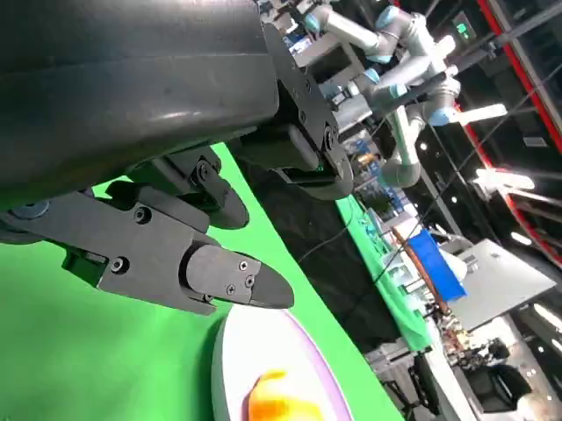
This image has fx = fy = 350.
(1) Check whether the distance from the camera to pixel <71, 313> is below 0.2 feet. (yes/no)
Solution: no
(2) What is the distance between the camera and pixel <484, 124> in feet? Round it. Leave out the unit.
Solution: 18
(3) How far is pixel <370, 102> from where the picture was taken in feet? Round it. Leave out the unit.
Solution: 5
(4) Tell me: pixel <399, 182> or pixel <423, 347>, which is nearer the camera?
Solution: pixel <423, 347>
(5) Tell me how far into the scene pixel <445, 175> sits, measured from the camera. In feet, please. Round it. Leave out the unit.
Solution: 19
